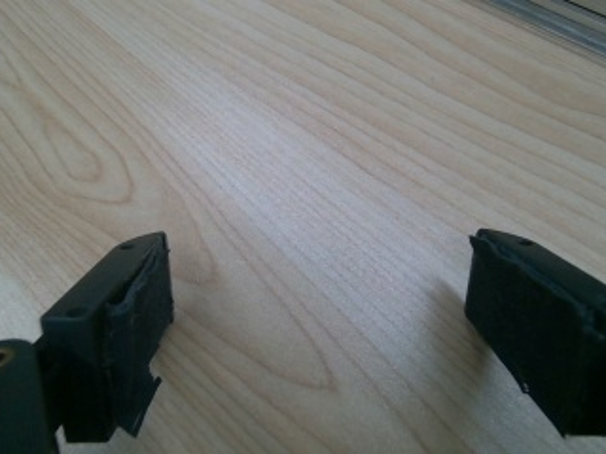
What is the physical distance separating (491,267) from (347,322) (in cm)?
3.7

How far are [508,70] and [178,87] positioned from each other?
0.12 m

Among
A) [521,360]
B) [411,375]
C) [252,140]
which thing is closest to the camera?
[521,360]

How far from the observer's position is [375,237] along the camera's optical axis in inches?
4.53

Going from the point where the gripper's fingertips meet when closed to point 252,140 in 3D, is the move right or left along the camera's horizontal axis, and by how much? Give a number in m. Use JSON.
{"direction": "left", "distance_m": 0.020}

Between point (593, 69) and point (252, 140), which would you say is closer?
point (252, 140)

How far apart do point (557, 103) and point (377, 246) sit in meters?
0.09

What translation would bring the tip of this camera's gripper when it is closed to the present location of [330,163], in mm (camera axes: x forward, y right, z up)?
(15, 4, 26)

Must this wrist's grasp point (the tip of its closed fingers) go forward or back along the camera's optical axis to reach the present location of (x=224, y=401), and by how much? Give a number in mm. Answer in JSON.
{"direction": "back", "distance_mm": 20}

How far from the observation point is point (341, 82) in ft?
0.48

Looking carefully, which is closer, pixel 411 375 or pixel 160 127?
pixel 411 375

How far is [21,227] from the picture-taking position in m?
0.11

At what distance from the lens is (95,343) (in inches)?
2.33

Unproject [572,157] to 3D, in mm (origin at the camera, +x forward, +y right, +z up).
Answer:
(132, 84, 22)

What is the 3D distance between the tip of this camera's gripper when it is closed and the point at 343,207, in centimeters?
1.6

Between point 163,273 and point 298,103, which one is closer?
point 163,273

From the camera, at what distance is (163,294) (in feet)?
0.27

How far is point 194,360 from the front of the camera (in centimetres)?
9.7

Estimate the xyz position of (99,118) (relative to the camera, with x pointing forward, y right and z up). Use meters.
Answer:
(0.133, -0.068, 0.036)

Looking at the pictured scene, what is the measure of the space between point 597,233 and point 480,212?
0.03 m

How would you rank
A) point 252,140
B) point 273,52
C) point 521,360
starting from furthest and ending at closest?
point 273,52, point 252,140, point 521,360

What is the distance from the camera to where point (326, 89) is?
14.3cm

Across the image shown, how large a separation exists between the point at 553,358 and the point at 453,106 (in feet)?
0.32

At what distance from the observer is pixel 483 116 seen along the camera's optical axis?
0.14 metres

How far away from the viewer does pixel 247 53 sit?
0.497 feet

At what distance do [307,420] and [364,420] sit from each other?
13 millimetres

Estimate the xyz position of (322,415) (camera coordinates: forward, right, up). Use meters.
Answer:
(0.092, 0.004, -0.042)
